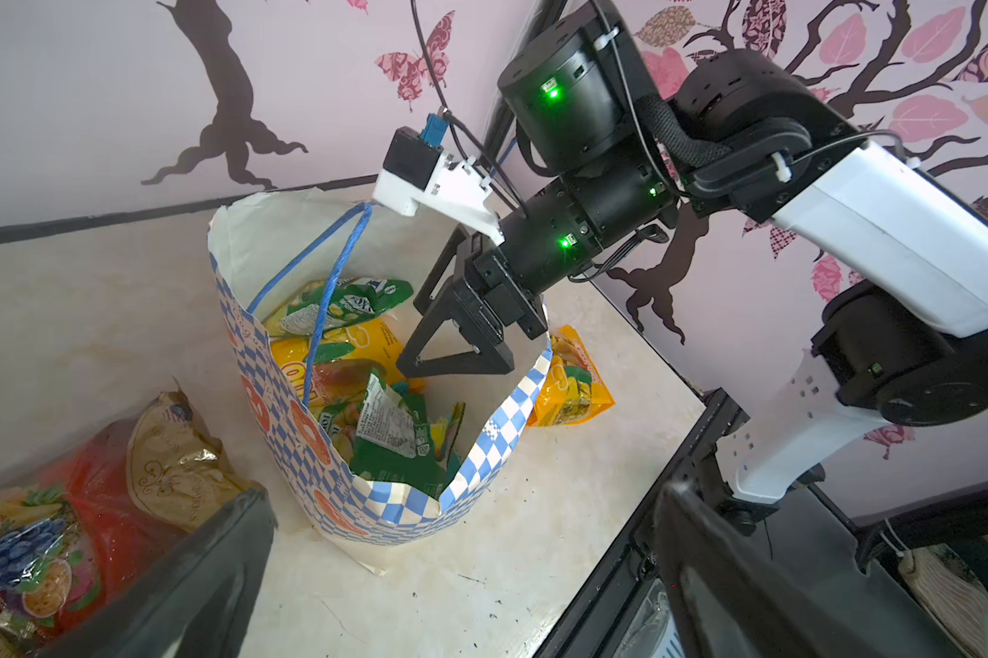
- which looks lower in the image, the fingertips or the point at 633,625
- the point at 633,625
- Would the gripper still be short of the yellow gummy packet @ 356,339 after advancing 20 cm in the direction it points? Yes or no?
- yes
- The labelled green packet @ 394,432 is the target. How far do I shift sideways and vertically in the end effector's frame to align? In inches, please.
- 2.3 in to the left, 8.0 in down
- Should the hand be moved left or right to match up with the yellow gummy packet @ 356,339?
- left
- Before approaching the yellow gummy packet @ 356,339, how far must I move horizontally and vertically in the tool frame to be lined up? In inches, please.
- 5.0 in to the left, 7.7 in down
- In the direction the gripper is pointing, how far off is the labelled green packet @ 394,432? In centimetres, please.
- ~22.3 cm
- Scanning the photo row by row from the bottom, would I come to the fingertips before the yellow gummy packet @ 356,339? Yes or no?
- yes
